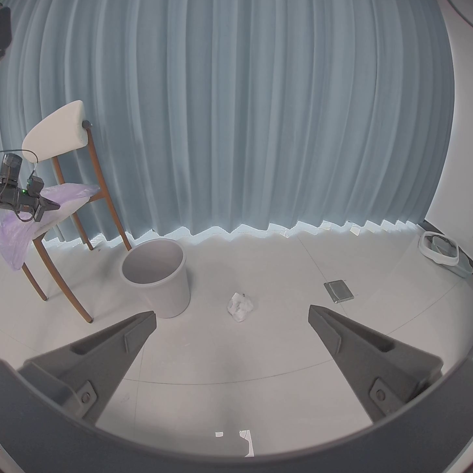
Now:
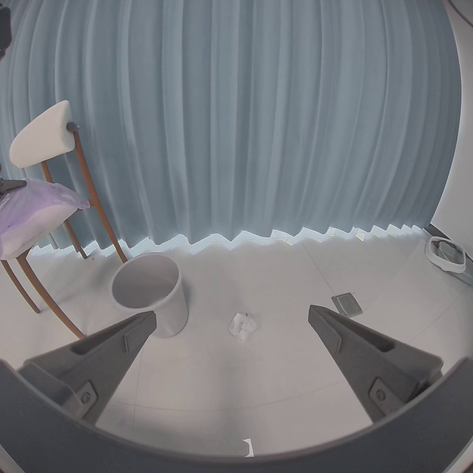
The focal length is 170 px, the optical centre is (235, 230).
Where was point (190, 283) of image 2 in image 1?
[192, 269]
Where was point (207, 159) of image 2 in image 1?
[209, 156]
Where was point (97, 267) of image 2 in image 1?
[103, 257]
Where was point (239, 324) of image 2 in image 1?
[236, 303]
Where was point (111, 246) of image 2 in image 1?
[118, 238]
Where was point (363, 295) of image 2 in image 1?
[355, 283]
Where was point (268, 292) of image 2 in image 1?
[264, 278]
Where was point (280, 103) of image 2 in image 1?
[275, 105]
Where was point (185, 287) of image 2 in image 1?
[187, 272]
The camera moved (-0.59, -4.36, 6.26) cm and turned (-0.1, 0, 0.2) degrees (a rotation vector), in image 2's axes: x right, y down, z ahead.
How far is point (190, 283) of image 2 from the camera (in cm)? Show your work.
Same point in image 1: (192, 269)
Lens distortion: small
Without the rotation = (192, 269) rotated by (0.1, 0, -0.2) degrees = (192, 269)
Shift in y = 269 - 283 = -14 px
Pixels from centre = 269 - 230 = 39 px
Depth = (focal length * move down - pixels from centre * move ahead) / shift = (170 * (-4.36) - 39 * 6.26) / (-14) = (-741.2 - 244.14) / (-14) = -985.34 / (-14) = 70.4 cm
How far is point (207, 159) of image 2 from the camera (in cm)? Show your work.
Same point in image 1: (209, 156)
Lens distortion: small
Without the rotation = (209, 156) rotated by (0.1, 0, -0.2) degrees = (209, 156)
Shift in y = 156 - 159 = -3 px, too small to triangulate
Estimated depth ≈ 70.8 cm
